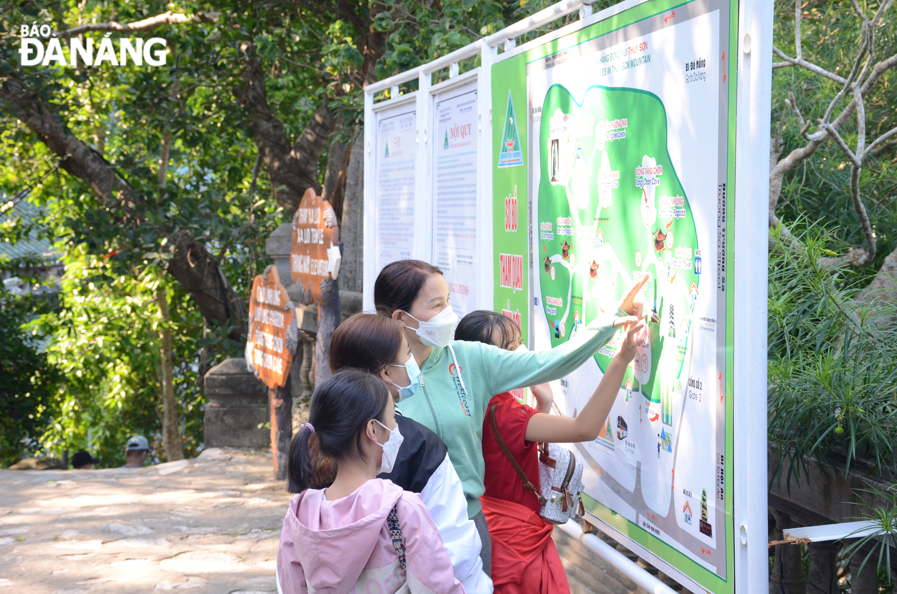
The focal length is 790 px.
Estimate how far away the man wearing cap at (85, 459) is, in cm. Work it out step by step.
Opposite edges: (72, 460), (99, 460)
Actual size ≈ 34.9 cm
Size in the image = 99 − 72 = 27 px
Depth = focal length × actual size ÷ size in the image = 790 × 34.9 ÷ 27 = 1021.1 cm
